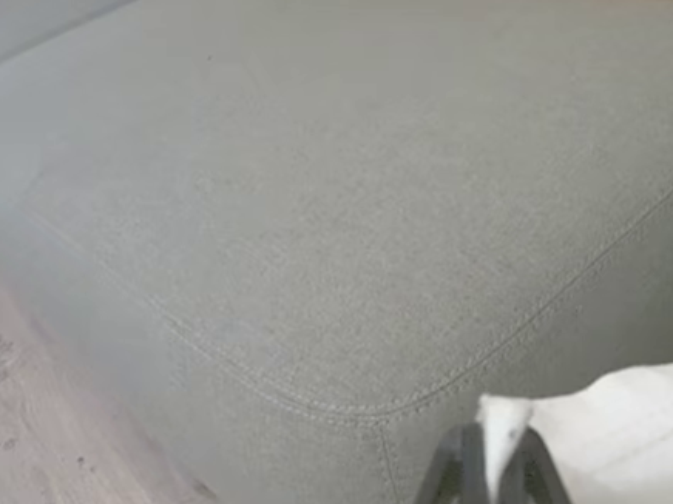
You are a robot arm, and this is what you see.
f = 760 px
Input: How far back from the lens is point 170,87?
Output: 829 mm
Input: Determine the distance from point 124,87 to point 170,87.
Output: 74 mm
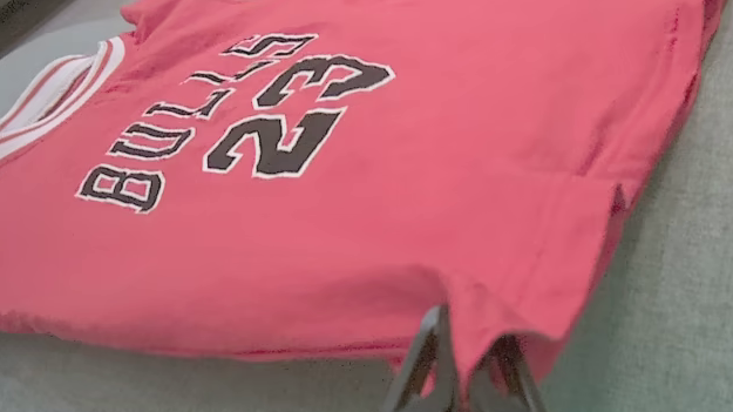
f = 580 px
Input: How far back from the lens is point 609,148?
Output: 199 mm
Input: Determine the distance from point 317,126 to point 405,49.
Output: 67 mm
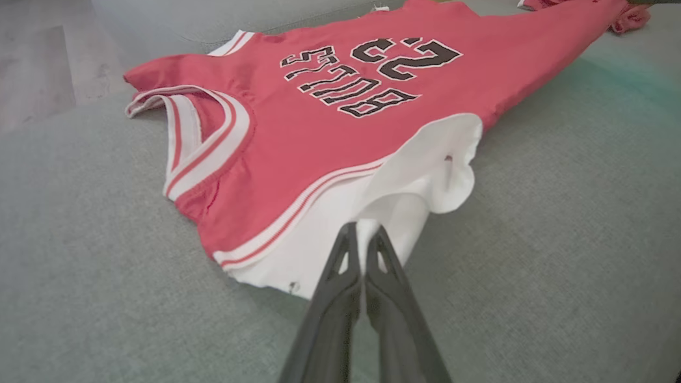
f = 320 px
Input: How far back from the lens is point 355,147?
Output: 216 mm
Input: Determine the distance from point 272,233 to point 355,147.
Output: 86 mm
